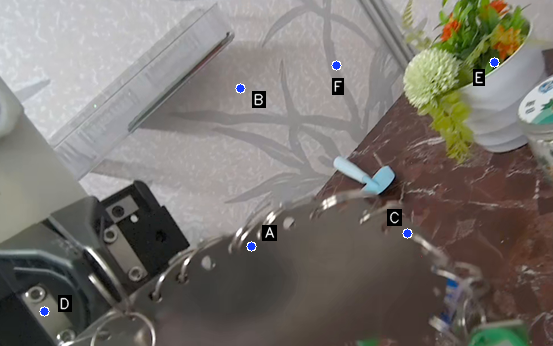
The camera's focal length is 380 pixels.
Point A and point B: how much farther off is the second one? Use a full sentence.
The additional distance from the camera to point B, beyond point A, is 68.7 centimetres.

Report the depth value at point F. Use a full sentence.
The depth at point F is 86.9 centimetres.

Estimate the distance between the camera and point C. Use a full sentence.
Relative to the camera, point C sits at a depth of 12.7 centimetres.

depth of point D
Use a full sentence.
Looking through the camera, point D is about 17.1 centimetres away.

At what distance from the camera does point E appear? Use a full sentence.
From where the picture was taken, point E is about 41.9 centimetres away.

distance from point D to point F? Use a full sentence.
The vector from point D to point F has a length of 78.8 centimetres.

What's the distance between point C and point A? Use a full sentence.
The actual distance between point C and point A is close to 5.3 centimetres.

